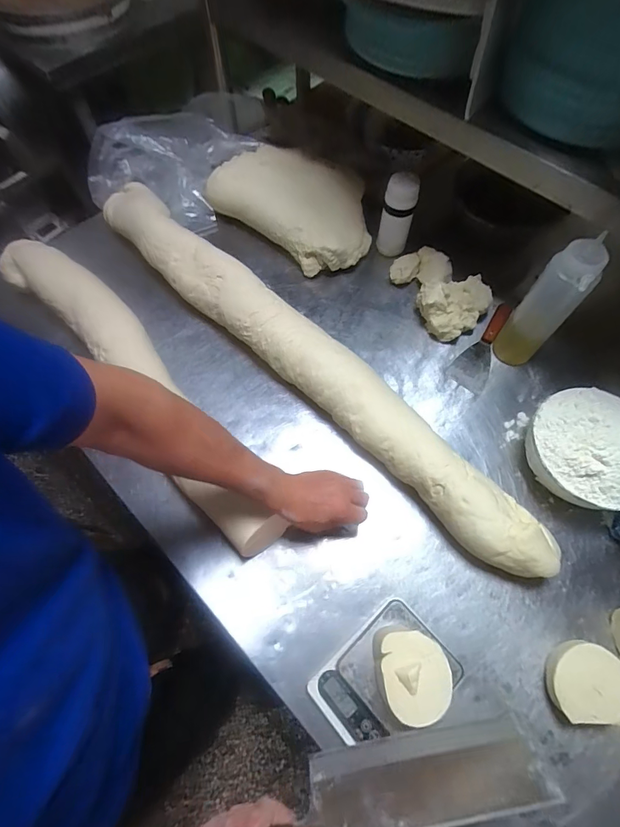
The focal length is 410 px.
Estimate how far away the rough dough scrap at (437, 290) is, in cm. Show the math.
Edge pixels: (410, 253), (469, 333)
True size: about 19.3 cm
Size in the image = sqrt((469 - 410)^2 + (333 - 253)^2) = 99 px
Depth = focal length * true size / size in the image = 410 * 19.3 / 99 = 79.9 cm
